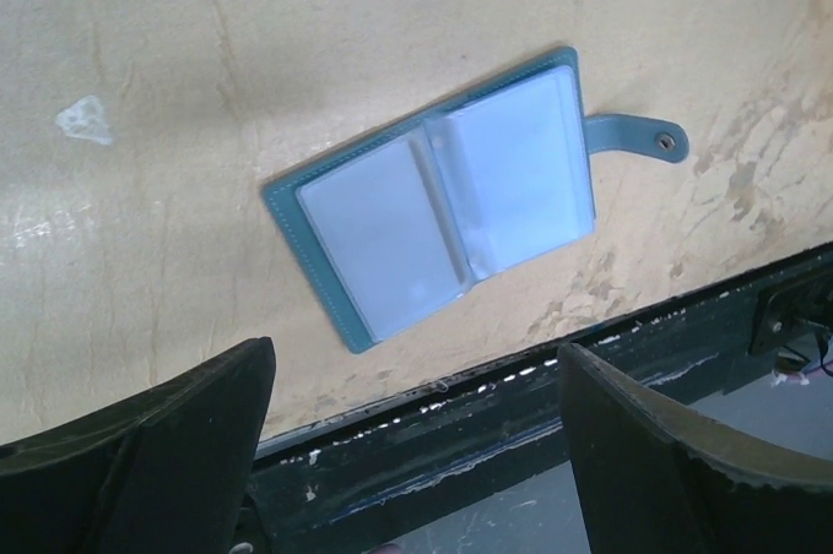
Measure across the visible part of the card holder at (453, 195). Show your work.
Physical size ≈ 17.4 cm
Edge pixels: (306, 273), (608, 115)
Apparent size = √((608 − 306)² + (273 − 115)²) = 341 px
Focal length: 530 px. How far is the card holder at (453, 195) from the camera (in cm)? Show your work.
Distance from the camera = focal length × physical size ÷ apparent size = 530 × 17.4 ÷ 341 = 27.0 cm
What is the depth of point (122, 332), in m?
0.224
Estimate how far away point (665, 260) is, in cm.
36.4
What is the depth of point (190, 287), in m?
0.228
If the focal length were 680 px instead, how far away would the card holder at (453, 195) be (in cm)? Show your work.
Distance from the camera = focal length × physical size ÷ apparent size = 680 × 17.4 ÷ 341 = 34.7 cm
